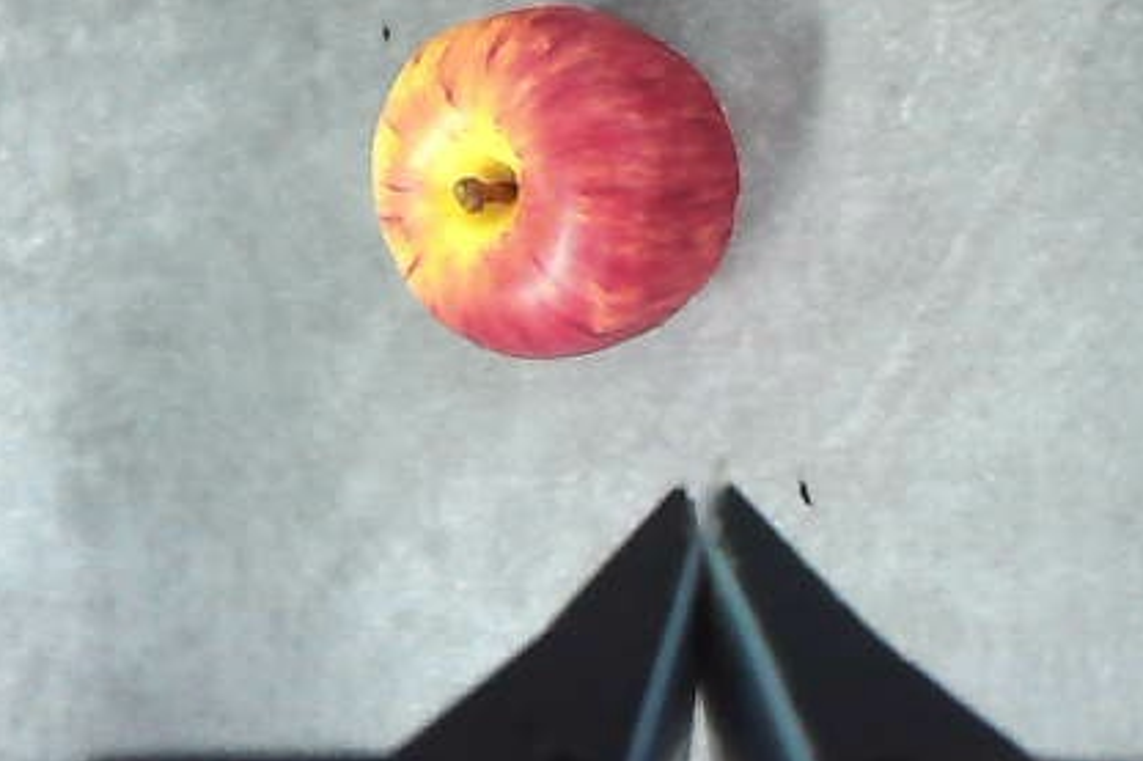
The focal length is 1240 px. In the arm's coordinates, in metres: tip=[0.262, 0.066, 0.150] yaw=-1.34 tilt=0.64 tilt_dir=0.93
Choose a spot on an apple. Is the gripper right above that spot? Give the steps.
Apple: at (556, 182)
Spot straight below the gripper: (996, 464)
Error right in the picture ≈ -0.067 m
Error up in the picture ≈ 0.054 m
Picture right, in the arm's axes = (cos(yaw), sin(yaw)) = (cos(-1.34), sin(-1.34)) = (0.229, -0.973)
Picture up, in the arm's axes = (-sin(yaw), cos(yaw)) = (0.973, 0.229)
Move = error right * picture right + error up * picture up = -0.067 * (0.229, -0.973) + 0.054 * (0.973, 0.229) = (0.037, 0.078) m
Goal = tip + move = (0.262, 0.066) + (0.037, 0.078) = (0.299, 0.144) m
Distance to move = sqrt(0.037^2 + 0.078^2) = 0.086 m
Lined up (within 0.02 m)? 0.086 >= 0.02, so no
